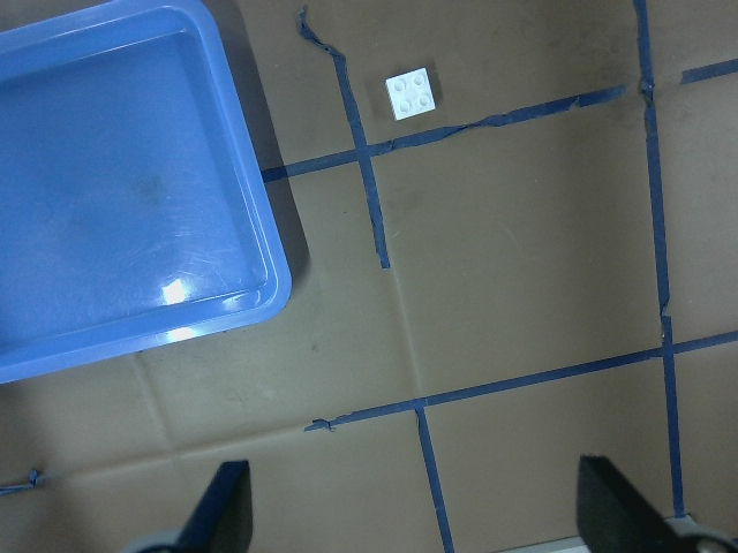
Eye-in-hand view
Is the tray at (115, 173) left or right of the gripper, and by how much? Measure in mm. That's 226 mm left.
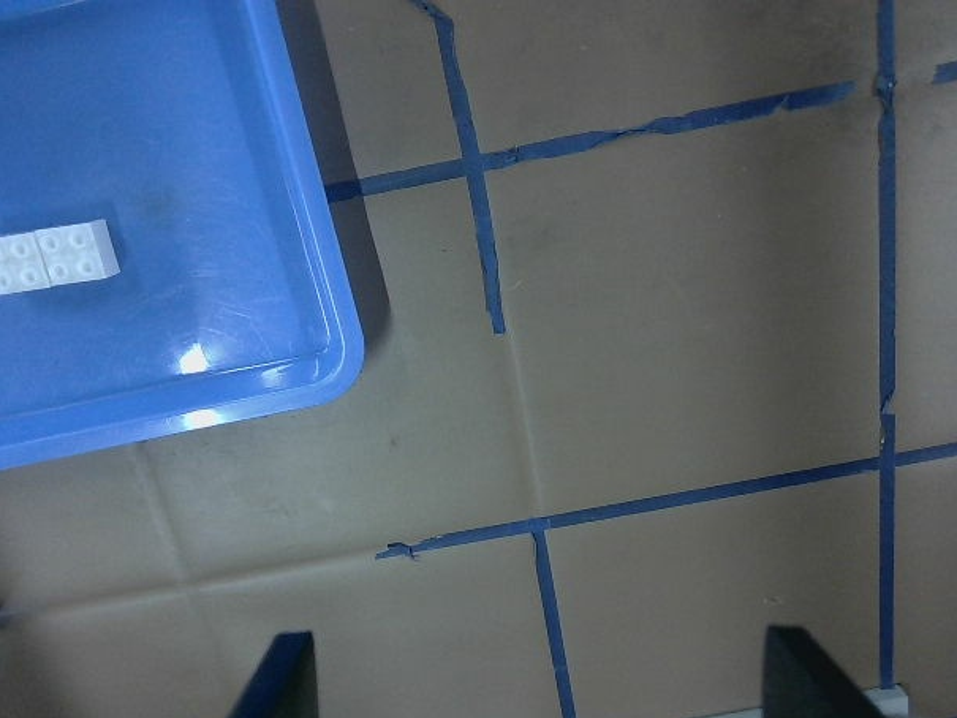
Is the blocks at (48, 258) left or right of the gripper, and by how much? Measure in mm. That's 257 mm left.
